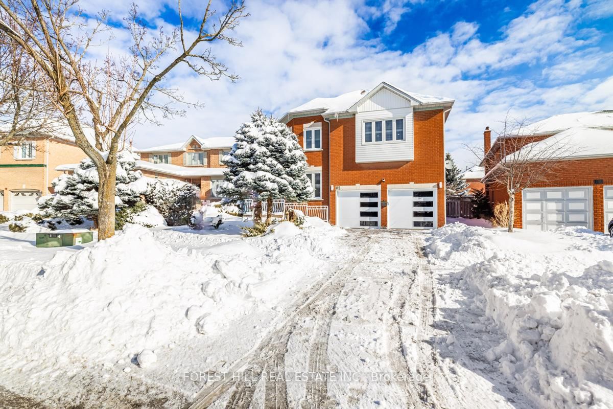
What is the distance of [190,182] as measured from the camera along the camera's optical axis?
94.3ft

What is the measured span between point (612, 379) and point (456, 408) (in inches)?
53.4

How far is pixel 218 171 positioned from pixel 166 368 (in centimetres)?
2768

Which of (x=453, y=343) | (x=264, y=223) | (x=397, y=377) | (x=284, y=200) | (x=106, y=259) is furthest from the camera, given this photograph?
(x=284, y=200)

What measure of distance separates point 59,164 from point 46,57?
71.9 feet

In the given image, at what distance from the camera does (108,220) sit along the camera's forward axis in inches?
288

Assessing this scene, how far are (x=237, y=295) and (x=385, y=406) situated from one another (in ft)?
10.6

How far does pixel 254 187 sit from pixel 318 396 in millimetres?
9766

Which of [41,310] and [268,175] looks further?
[268,175]

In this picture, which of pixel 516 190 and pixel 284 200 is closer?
pixel 516 190

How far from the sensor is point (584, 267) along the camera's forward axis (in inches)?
260

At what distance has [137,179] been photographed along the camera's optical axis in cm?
1514

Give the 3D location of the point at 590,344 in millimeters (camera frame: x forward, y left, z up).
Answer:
(2637, -2732, -1343)

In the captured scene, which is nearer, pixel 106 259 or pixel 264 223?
pixel 106 259

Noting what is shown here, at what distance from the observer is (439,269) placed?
6.98 meters

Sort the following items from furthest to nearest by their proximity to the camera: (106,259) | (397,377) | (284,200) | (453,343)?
(284,200)
(106,259)
(453,343)
(397,377)

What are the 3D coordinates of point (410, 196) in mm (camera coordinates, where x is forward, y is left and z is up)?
(15703, -5950, 482)

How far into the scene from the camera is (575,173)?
1288cm

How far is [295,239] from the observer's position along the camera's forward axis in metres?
9.43

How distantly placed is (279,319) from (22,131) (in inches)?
475

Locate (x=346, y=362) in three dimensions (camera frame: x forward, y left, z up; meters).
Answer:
(3.28, -0.47, -1.89)

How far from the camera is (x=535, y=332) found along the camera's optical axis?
319cm

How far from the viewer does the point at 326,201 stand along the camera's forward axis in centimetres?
1745
